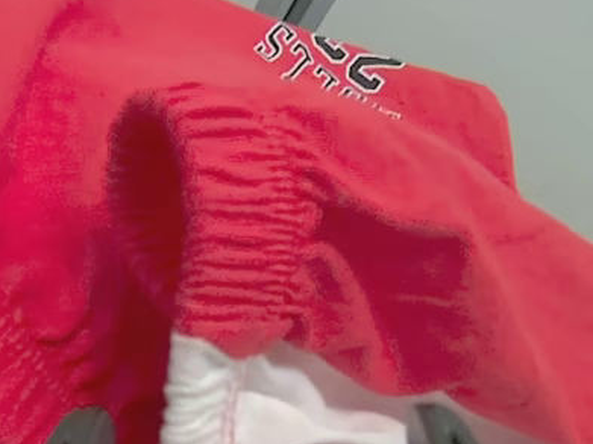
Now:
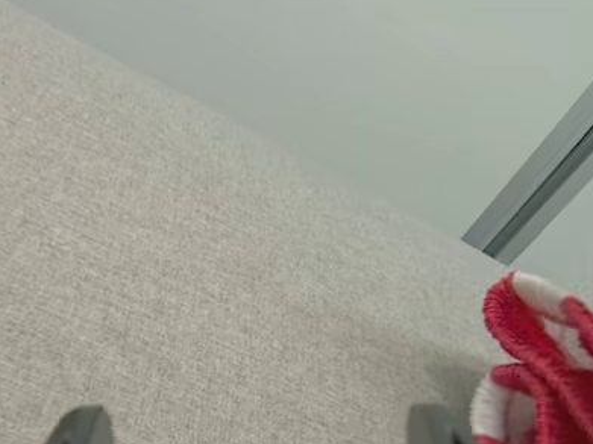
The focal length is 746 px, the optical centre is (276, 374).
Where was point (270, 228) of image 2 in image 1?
out of view
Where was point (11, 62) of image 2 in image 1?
out of view
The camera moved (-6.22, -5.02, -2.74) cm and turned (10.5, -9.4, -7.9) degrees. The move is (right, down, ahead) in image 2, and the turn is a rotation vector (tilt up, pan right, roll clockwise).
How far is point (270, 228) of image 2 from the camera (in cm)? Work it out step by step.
In image 1: out of view, so can't triangulate
Estimated depth ≈ 28.9 cm
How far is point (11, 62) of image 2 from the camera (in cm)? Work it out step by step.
In image 1: out of view, so can't triangulate
Estimated depth ≈ 28.7 cm
